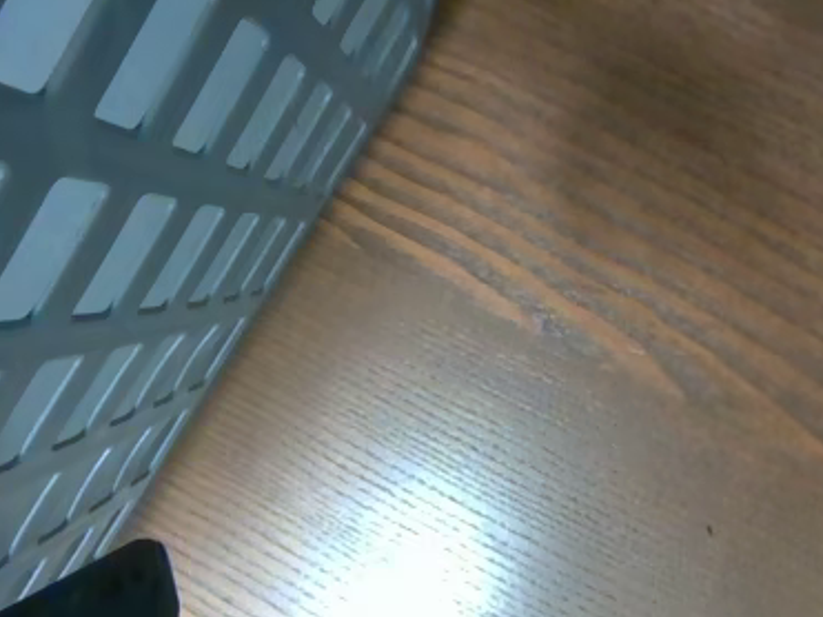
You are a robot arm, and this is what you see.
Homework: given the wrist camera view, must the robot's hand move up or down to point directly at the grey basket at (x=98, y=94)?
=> Up.
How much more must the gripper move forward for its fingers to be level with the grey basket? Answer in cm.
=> 3.6 centimeters.
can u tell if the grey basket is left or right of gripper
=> Left.
